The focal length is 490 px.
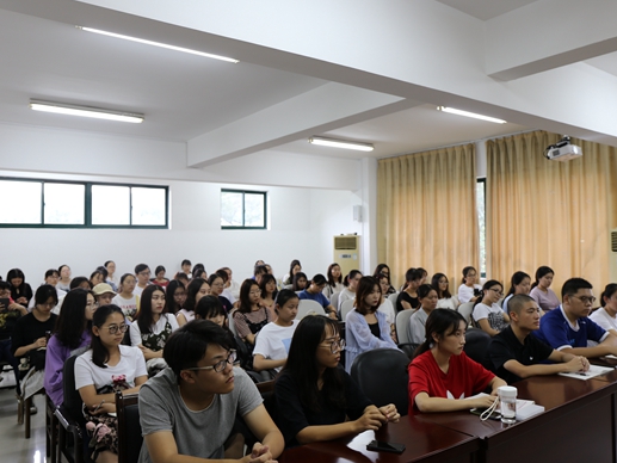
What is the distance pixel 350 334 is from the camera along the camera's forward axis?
3.94m

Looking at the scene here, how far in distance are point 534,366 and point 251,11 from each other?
8.19 feet

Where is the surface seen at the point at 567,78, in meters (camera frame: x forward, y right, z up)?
(4.32, 2.32, 1.37)

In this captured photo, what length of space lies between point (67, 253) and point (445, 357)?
25.7 ft

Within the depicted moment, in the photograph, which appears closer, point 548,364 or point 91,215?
point 548,364

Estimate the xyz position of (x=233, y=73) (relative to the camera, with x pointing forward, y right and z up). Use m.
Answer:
(4.48, -0.68, 1.44)

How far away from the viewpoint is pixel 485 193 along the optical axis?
7830 mm

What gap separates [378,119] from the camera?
637 cm

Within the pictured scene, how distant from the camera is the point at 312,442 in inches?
75.7

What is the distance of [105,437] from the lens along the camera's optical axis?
2.44 m

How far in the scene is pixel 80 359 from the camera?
8.94 ft

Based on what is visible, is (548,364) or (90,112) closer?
(548,364)

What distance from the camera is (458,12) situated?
3416 millimetres

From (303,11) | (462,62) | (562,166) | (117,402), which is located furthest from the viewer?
(562,166)

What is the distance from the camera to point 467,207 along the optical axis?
7957 mm

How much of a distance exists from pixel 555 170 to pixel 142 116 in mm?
5622

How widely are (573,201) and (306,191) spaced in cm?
595

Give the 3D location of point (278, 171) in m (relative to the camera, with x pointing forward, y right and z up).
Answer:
(8.44, -0.51, 1.04)

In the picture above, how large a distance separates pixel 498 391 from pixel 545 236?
5.57 metres

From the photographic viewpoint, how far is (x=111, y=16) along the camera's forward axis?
2286 mm

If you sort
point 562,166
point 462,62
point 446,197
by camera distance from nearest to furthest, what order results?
point 462,62 < point 562,166 < point 446,197

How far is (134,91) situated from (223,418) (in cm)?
410
